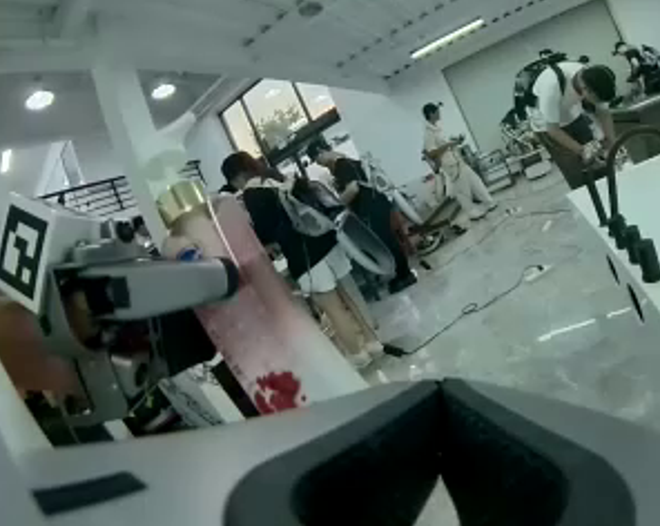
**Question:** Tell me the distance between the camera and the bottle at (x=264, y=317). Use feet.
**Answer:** 0.7 feet

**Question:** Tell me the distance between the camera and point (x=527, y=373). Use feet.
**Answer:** 4.0 feet

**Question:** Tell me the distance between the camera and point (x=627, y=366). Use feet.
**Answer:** 2.9 feet

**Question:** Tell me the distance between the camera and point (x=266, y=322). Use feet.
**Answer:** 0.7 feet

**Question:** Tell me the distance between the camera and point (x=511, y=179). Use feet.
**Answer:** 13.9 feet

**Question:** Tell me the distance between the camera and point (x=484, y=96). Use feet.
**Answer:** 13.5 feet

